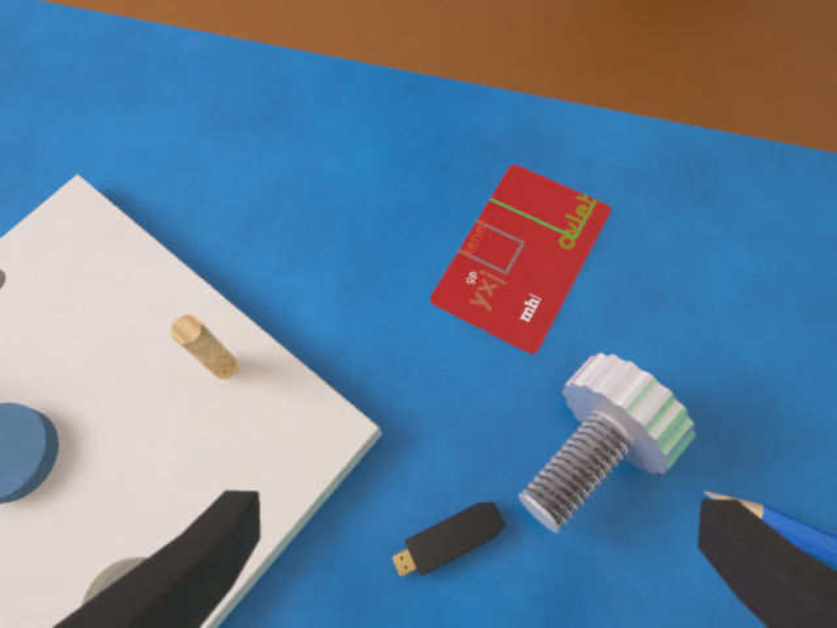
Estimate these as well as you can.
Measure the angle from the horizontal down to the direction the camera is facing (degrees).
approximately 68 deg

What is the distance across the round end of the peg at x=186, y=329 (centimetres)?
approximately 1.1 cm

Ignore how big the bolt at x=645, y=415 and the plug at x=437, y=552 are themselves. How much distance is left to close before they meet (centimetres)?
approximately 1.3 cm

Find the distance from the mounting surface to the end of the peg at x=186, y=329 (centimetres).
approximately 4.5 cm

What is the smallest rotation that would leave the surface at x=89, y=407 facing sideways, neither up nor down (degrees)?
approximately 90 deg

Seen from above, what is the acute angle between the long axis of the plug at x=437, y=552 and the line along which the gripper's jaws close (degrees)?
approximately 27 deg

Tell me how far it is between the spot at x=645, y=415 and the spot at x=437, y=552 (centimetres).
approximately 9.3 cm

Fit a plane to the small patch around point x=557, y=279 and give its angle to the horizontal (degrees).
approximately 0 deg

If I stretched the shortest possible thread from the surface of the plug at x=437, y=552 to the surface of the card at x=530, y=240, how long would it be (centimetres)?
approximately 6.6 cm

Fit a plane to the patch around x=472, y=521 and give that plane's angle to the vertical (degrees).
approximately 90 deg

